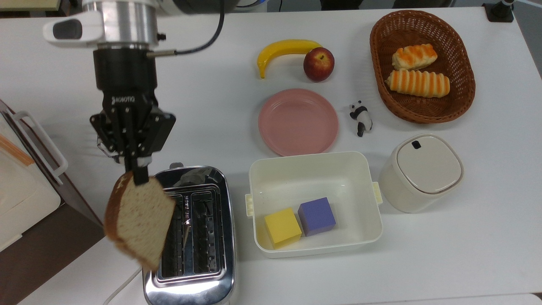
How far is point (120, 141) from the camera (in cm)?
50.0
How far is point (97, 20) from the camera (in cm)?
43.9
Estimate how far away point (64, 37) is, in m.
0.440
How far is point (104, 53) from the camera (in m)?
0.455
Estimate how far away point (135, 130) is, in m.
0.490
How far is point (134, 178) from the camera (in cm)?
50.0
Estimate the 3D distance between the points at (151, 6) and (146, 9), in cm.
1.0
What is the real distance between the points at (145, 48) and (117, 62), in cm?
4.3
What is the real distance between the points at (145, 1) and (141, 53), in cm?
6.3
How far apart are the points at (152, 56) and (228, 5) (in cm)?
13.1
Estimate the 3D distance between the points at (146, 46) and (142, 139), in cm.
12.1
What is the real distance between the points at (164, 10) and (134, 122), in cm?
17.7
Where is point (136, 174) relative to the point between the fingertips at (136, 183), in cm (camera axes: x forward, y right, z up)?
-1.5, 0.5, 1.2
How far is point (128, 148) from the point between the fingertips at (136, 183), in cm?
4.8
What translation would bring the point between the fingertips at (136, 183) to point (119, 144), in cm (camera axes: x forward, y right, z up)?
-1.4, -1.8, 5.3
